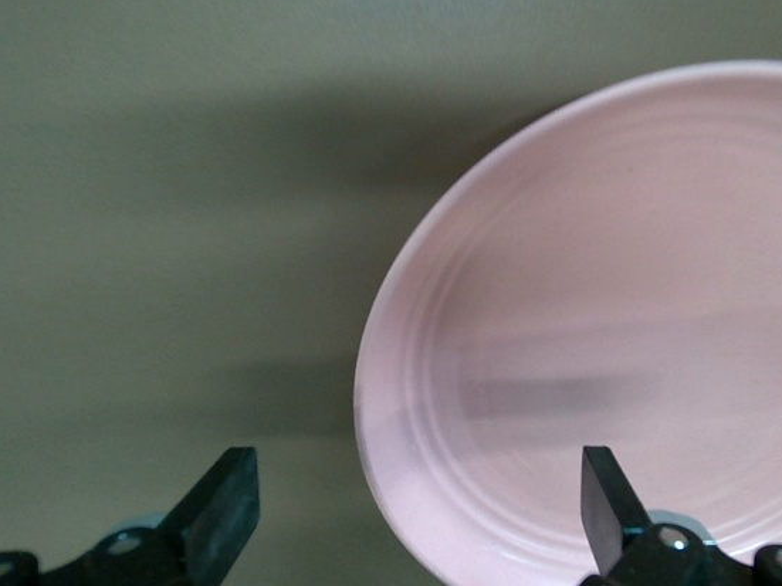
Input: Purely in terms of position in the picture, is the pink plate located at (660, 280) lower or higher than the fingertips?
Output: Higher.
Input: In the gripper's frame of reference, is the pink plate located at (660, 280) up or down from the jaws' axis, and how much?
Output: Up: 5.2 cm.
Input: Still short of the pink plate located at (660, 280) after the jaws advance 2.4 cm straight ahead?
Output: No.
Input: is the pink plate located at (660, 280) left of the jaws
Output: No.
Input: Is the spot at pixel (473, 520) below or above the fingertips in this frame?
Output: Below.
